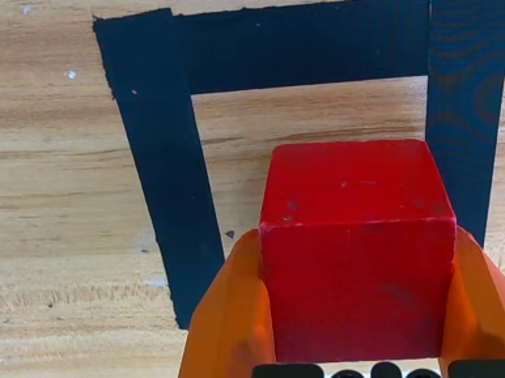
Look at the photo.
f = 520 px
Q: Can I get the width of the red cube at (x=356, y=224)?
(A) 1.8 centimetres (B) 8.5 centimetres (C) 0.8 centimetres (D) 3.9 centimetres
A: D
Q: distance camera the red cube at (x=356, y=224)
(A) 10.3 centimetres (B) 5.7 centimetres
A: A
